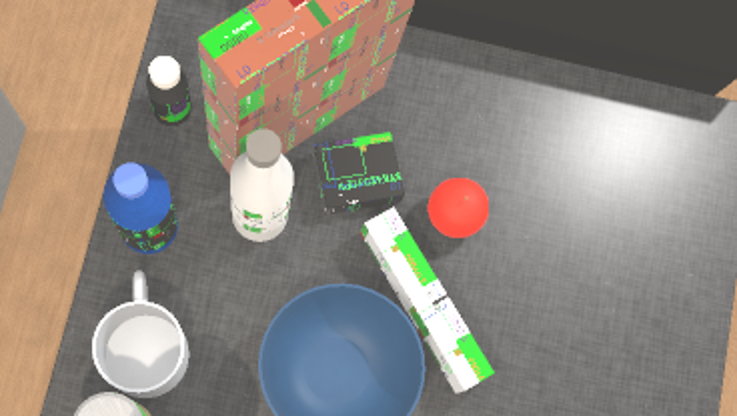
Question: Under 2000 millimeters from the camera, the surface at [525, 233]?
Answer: yep

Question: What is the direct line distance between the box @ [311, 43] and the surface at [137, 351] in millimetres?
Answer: 384

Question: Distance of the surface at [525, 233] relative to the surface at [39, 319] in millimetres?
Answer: 1043

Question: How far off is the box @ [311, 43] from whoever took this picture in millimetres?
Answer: 816

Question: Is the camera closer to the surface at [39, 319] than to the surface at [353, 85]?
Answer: nope

